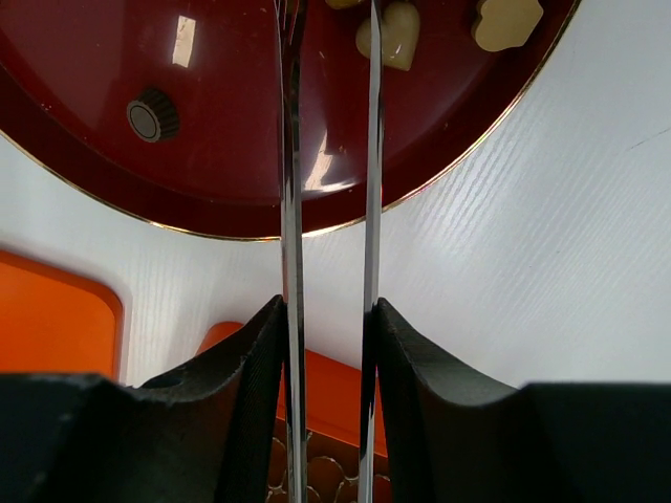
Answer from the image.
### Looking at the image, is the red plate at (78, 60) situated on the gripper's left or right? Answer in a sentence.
To bring the tool in line with the red plate at (78, 60), nudge it left.

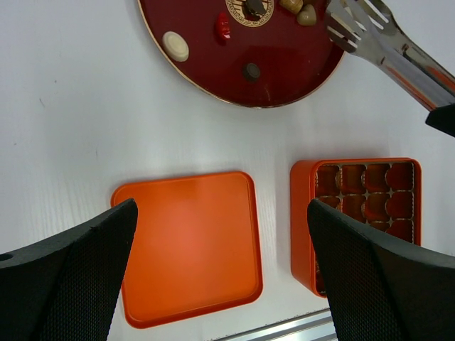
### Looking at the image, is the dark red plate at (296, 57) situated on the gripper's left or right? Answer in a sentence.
To bring the tool in line with the dark red plate at (296, 57), nudge it right.

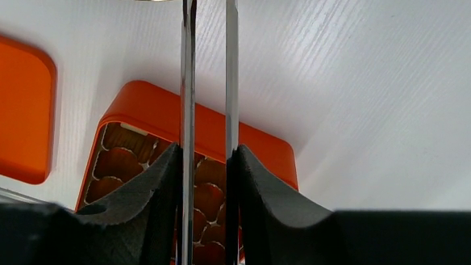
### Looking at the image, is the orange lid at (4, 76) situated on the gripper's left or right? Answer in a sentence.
To bring the tool in line with the orange lid at (4, 76), nudge it left.

